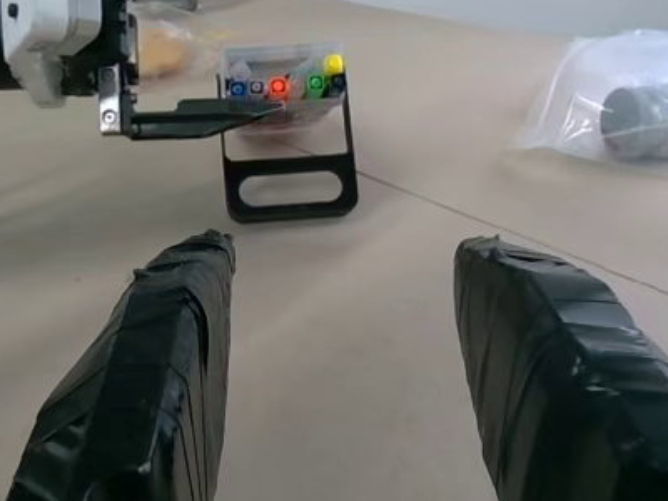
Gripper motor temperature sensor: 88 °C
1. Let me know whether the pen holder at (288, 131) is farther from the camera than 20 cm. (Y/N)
Y.
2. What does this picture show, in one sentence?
It shows a view between two black-wrapped gripper fingers of a beige surface holding a clear case of colourful pens, with another robotic gripper beside it and a plastic bag to the right.
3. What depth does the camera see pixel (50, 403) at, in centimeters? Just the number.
6
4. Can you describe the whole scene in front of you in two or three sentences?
My two black, tape-wrapped gripper fingers reach in from the bottom of the view over a plain beige surface. Beyond them is a clear case of colourful pens or markers with a black frame, and part of another robotic gripper reaches towards it from the upper left. A clear plastic bag with a dark grey object inside sits at the right.
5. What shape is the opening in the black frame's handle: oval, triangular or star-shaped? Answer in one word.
Oval
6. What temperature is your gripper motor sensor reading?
88 °C
